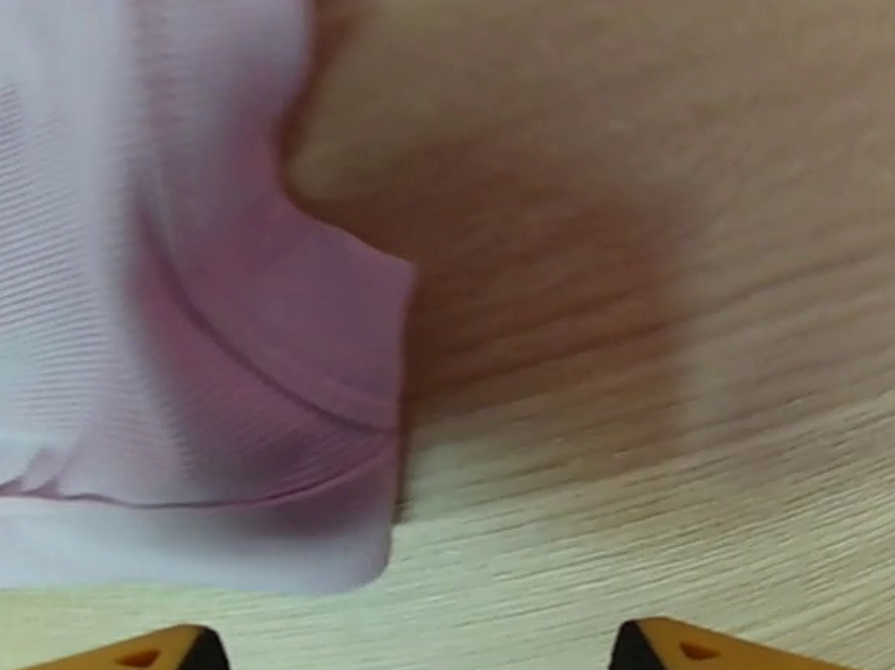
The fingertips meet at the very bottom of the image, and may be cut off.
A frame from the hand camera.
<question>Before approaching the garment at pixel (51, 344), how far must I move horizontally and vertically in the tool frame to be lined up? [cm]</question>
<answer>left 7.6 cm, up 2.2 cm</answer>
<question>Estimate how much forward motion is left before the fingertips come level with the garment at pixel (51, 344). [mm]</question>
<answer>53 mm</answer>
